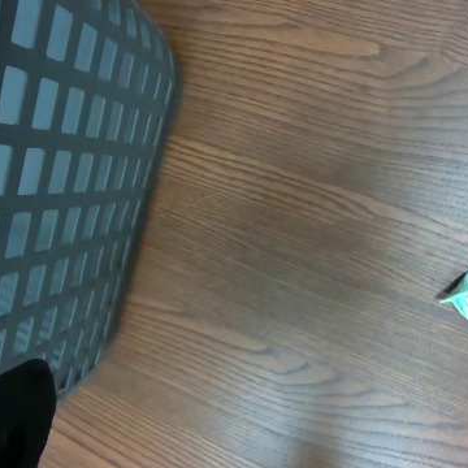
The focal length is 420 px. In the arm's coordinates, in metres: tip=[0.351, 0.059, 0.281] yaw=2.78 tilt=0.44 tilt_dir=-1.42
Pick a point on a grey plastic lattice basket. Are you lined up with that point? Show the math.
Grey plastic lattice basket: at (30, 99)
Going straight down, the gripper lands at: (340, 248)
Gap right in the picture ≈ -0.138 m
Gap up in the picture ≈ 0.091 m
Picture right, in the arm's axes = (cos(yaw), sin(yaw)) = (cos(2.78), sin(2.78)) = (-0.935, 0.354)
Picture up, in the arm's axes = (-sin(yaw), cos(yaw)) = (-0.354, -0.935)
Move = gap right * picture right + gap up * picture up = -0.138 * (-0.935, 0.354) + 0.091 * (-0.354, -0.935) = (0.097, -0.134) m
New position = tip + move = (0.351, 0.059) + (0.097, -0.134) = (0.448, -0.075) m
Length of the move = sqrt(0.097^2 + (-0.134)^2) = 0.165 m
Lined up (within 0.02 m)? 0.165 >= 0.02, so no
